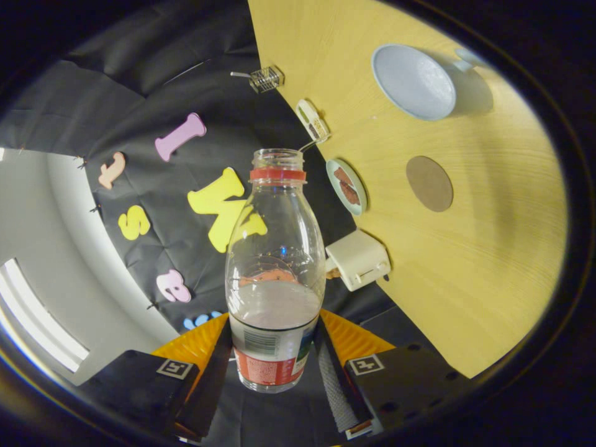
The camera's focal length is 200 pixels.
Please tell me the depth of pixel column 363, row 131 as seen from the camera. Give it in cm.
35.4 cm
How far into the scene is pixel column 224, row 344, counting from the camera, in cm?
9.7 cm
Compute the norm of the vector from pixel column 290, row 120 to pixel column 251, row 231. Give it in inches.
30.4 in
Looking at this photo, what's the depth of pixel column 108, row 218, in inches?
31.1 in
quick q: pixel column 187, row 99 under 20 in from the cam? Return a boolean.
false
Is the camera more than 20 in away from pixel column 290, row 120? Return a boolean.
true
